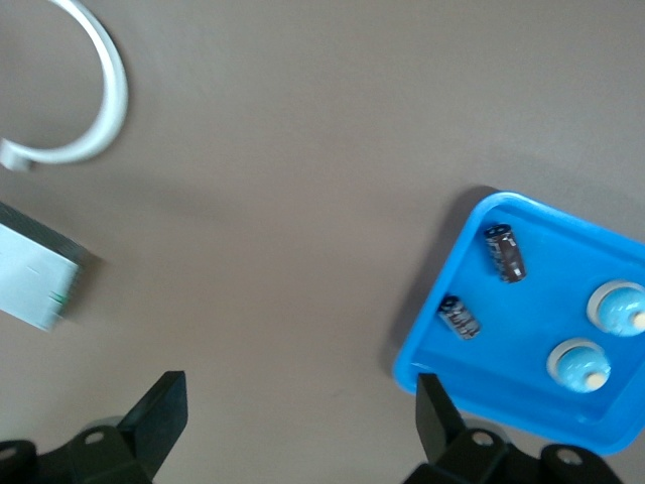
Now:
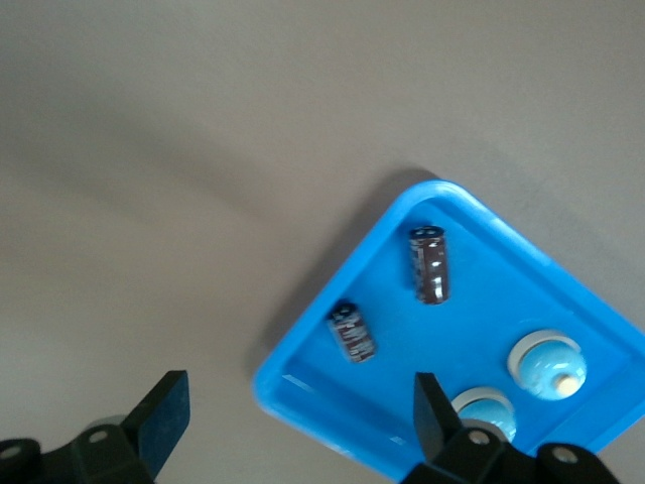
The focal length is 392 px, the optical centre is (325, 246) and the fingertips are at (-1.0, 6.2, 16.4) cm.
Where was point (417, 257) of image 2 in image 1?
[495, 250]
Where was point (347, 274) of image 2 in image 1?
[447, 275]
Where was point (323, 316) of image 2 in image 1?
[435, 310]
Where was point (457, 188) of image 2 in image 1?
[513, 194]
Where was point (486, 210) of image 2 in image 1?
[538, 204]
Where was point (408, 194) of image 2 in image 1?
[478, 207]
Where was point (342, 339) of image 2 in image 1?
[453, 323]
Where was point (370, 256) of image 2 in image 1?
[460, 258]
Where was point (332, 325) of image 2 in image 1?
[443, 315]
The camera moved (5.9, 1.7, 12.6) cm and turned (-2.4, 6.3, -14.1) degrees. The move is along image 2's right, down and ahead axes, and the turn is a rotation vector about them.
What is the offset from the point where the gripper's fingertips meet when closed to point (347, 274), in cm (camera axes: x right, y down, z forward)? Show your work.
Same point in image 1: (447, 275)
Lens distortion: small
Without the rotation = (447, 275) rotated by (2.4, -6.3, 14.1) degrees = (393, 281)
Parallax in x = 393 - 347 = 46 px
Pixels from centre = 393 - 325 = 68 px
Depth = (focal length * move right - pixels from centre * move ahead) / parallax = (392 * 5.9 - 68 * 12.6) / 46 = (2312.8 - 856.8) / 46 = 1456 / 46 = 31.7 cm
Right of the camera = (x - centre x) * depth / focal length = (347 - 325) * 31.7 / 392 = 1.8 cm
Down from the camera = (y - centre y) * depth / focal length = (274 - 246) * 31.7 / 392 = 2.3 cm
Offset = (right, down, depth) - fingertips = (1.8, 2.3, 31.7) - (-1.0, 6.2, 16.4) = (2.8, -3.9, 15.3) cm
If I closed now, would that point be between the fingertips? no
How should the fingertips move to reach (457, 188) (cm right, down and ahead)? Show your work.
Same point in image 1: (513, 194)
Lens distortion: small
Without the rotation = (513, 194) rotated by (2.4, -6.3, 14.1) degrees = (472, 221)
Parallax in y = 221 - 188 = 33 px
Pixels from centre = 221 - 246 = -25 px
Depth = (focal length * move down - pixels from centre * move ahead) / parallax = (392 * 1.7 - (-25) * 12.6) / 33 = (666.4 - (-315)) / 33 = 981.4 / 33 = 29.7 cm
Right of the camera = (x - centre x) * depth / focal length = (457 - 325) * 29.7 / 392 = 10.0 cm
Down from the camera = (y - centre y) * depth / focal length = (188 - 246) * 29.7 / 392 = -4.4 cm
Offset = (right, down, depth) - fingertips = (10.0, -4.4, 29.7) - (-1.0, 6.2, 16.4) = (11.0, -10.6, 13.3) cm
If I closed now, would that point be between the fingertips? no
